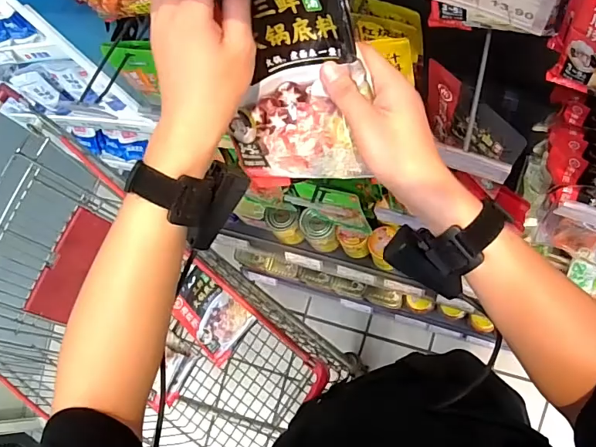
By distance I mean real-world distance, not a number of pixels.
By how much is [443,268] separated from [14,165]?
2.654 ft

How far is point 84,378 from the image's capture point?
30.5 cm

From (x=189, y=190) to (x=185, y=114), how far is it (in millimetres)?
53

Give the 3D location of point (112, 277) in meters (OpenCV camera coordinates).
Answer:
(-0.132, 0.035, 0.320)

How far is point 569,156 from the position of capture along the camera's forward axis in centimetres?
49.4

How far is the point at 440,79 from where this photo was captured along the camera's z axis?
0.59m

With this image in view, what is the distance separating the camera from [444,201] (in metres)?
0.33

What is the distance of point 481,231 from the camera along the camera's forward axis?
327 millimetres

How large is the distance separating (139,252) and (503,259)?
259 mm

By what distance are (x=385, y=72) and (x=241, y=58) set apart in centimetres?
10.6

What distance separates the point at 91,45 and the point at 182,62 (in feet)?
1.76

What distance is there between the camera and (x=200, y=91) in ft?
1.00

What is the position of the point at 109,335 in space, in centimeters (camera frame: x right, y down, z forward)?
(-13.4, 7.5, 31.1)

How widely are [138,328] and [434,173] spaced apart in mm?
239

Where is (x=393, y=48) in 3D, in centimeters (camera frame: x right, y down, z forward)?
(12.2, -23.8, 60.1)

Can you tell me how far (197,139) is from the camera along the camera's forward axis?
31.9 cm

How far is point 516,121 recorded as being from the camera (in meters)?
0.82

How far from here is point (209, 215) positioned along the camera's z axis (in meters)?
0.38
